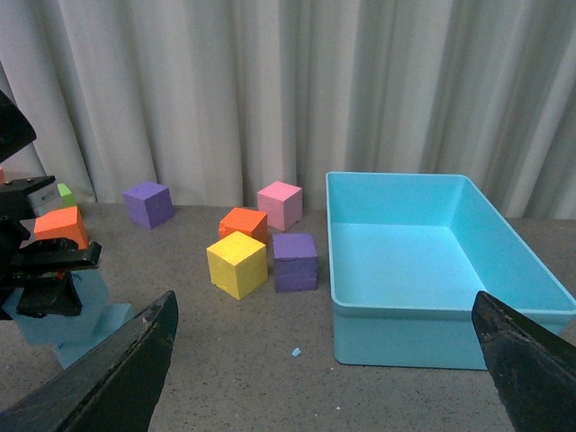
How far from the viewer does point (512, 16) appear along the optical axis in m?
0.543

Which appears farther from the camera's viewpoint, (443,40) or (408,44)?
(408,44)

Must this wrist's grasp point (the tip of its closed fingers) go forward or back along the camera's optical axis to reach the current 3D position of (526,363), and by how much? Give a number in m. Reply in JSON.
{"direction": "back", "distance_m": 0.021}

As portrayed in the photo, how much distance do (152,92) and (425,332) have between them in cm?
59.3

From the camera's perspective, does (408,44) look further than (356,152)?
No

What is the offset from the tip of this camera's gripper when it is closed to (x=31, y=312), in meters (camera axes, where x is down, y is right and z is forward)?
(0.050, -0.209, 0.177)

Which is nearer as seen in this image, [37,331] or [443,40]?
[37,331]

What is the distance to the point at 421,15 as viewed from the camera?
567 mm

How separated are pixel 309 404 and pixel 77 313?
23.4cm

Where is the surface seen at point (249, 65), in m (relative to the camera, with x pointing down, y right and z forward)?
(-0.270, -0.067, 0.621)

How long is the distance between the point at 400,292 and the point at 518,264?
150 millimetres

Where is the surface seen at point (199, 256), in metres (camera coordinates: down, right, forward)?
(0.058, -0.144, 0.581)

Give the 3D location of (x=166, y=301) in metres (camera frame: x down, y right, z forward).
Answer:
(0.021, -0.031, 0.092)

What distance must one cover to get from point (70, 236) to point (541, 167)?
0.830 meters

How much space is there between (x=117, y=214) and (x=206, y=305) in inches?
13.24

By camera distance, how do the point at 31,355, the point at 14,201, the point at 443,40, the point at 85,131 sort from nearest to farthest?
the point at 14,201 → the point at 31,355 → the point at 443,40 → the point at 85,131

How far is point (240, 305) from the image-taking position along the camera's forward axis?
484 mm

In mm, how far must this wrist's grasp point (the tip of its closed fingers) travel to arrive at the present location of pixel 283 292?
412

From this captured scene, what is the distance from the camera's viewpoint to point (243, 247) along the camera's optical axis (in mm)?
492

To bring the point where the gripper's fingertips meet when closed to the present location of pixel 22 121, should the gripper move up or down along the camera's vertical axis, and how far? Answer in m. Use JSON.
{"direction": "up", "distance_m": 0.092}

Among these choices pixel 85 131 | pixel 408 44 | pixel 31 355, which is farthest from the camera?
pixel 85 131

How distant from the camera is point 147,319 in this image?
8.4cm

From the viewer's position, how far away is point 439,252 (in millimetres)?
585

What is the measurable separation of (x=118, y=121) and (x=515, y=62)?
67.6 centimetres

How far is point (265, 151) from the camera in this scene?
683 millimetres

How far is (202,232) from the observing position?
2.108 feet

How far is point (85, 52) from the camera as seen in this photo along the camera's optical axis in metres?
0.571
